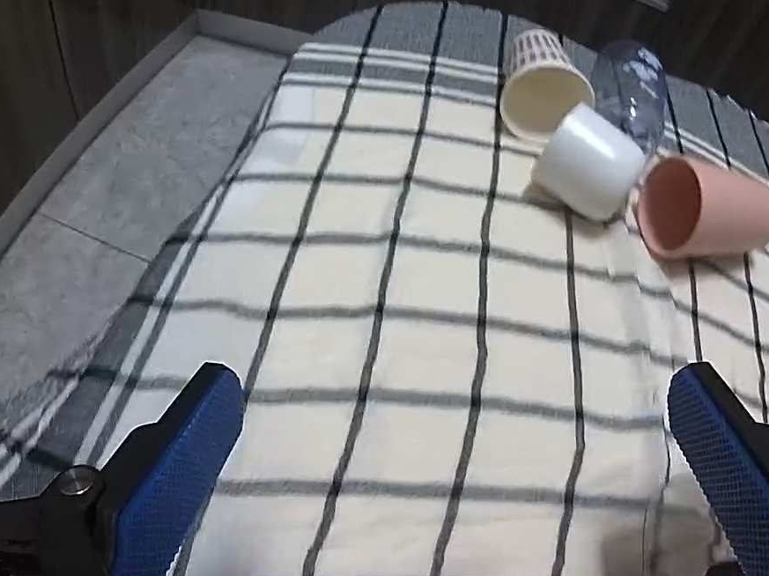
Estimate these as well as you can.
> Can I get the width of the white cup at (590, 162)?
approx. 68 millimeters
> Is it the white cup at (590, 162) or the checked cloth that's farther from the camera?
the white cup
> Seen from the camera, which is farther off, the ribbed cream cup at (542, 83) or the pink cup at (709, 209)?
the ribbed cream cup
